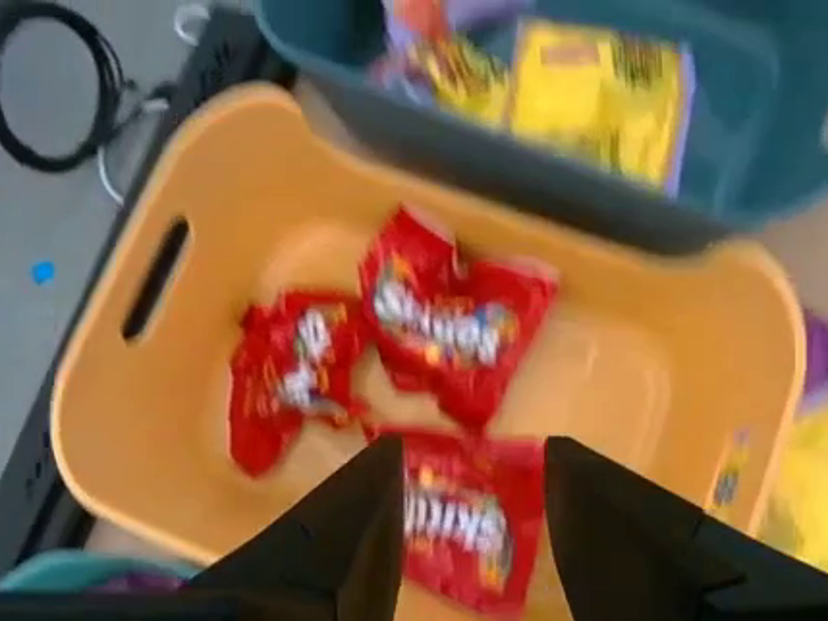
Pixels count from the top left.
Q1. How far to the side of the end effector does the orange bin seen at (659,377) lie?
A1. 0.080 m right

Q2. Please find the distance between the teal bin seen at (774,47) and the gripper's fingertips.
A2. 0.255 m

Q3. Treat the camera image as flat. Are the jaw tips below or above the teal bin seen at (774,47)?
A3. below

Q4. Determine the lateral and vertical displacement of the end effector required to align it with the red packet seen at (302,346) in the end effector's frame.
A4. 0.061 m left; 0.026 m down

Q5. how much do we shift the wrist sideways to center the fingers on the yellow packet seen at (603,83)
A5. 0.061 m right

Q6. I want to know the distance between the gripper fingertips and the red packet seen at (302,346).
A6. 0.150 m

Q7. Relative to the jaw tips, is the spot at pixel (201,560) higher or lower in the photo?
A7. lower

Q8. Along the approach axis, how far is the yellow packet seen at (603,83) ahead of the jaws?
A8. 0.186 m

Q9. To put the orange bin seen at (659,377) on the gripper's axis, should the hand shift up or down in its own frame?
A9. down

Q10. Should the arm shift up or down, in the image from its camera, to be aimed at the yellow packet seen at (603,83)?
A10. up

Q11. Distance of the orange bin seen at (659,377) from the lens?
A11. 0.246 m

